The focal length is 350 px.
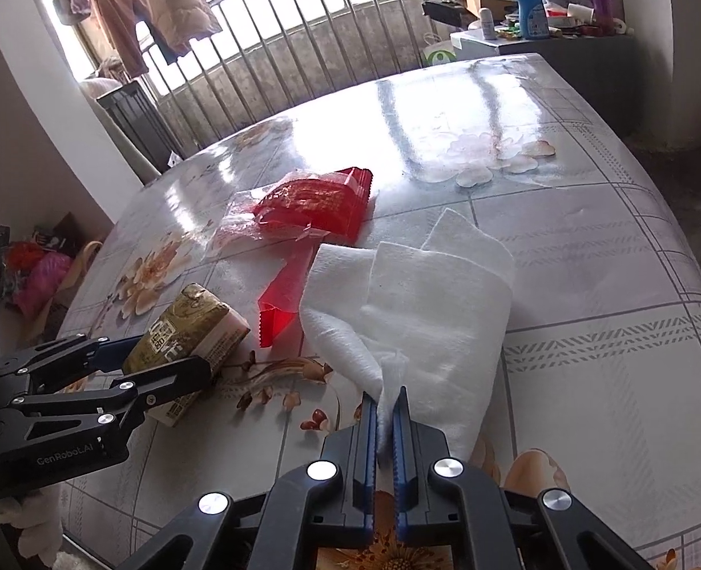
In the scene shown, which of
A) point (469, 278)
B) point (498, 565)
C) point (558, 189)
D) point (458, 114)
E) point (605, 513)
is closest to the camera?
point (498, 565)

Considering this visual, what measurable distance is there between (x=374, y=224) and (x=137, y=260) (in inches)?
11.70

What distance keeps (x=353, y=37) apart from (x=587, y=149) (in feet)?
7.289

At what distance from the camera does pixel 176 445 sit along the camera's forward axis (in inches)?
6.53

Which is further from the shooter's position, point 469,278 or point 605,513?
point 469,278

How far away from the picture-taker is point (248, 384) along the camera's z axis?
0.579ft

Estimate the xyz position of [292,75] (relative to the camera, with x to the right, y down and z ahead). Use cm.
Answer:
(-41.1, -140.6, 204.2)

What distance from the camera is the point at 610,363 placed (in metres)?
0.112

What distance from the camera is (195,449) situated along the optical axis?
0.524 ft

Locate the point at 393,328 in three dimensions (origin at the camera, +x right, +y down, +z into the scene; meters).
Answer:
(0.016, 0.016, 0.129)

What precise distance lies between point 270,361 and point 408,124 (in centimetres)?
25.7

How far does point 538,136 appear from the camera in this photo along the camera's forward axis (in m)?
0.237

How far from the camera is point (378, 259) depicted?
0.465 ft

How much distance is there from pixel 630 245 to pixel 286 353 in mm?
196

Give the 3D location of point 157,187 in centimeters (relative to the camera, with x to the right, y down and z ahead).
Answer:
(-33.7, -17.5, 53.2)

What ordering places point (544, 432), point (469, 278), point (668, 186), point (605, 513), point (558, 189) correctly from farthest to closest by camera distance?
point (668, 186) > point (558, 189) > point (469, 278) > point (544, 432) > point (605, 513)

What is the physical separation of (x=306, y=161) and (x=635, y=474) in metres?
0.346

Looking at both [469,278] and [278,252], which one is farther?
[278,252]

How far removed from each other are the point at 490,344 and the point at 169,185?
54.1 cm

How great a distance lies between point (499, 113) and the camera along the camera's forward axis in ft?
0.919

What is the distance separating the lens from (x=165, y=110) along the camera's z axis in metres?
2.141

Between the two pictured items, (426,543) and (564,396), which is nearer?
(426,543)

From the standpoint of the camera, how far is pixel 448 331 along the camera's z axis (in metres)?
0.126
